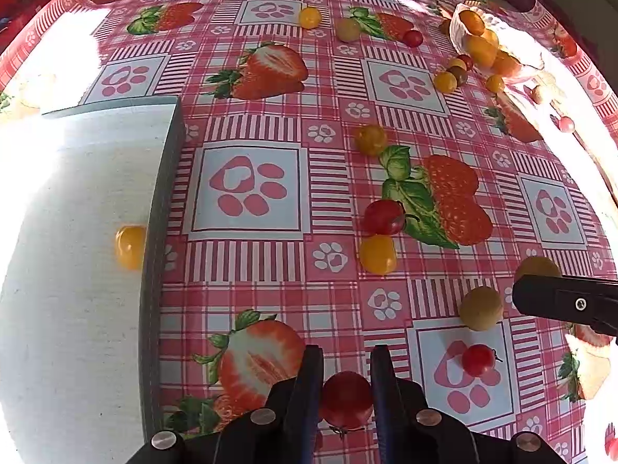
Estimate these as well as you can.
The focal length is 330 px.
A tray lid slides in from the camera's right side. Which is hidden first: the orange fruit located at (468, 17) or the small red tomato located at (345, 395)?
the orange fruit
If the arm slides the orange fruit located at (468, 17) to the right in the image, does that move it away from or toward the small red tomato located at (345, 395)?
away from
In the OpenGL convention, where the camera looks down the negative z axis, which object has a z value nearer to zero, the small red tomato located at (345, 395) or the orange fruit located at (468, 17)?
the small red tomato
